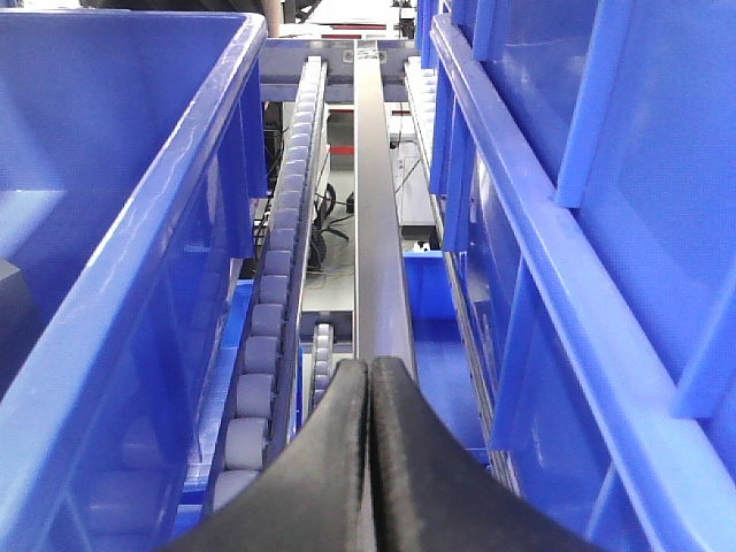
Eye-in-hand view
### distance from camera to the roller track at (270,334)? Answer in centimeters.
41.6 cm

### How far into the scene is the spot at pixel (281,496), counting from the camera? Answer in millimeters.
69 mm

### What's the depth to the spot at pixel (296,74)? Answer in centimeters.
98.9 cm

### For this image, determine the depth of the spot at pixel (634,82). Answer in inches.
7.1 in

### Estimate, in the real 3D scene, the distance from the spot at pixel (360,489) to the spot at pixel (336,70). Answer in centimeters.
95.9 cm

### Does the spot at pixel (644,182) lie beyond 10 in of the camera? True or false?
false

